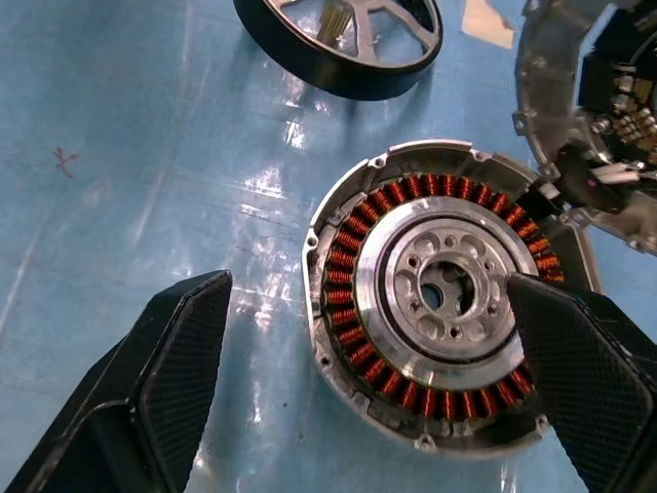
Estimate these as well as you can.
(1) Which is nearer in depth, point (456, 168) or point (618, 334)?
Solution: point (618, 334)
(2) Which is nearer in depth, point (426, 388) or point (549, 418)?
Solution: point (549, 418)
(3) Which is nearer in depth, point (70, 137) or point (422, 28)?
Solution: point (70, 137)
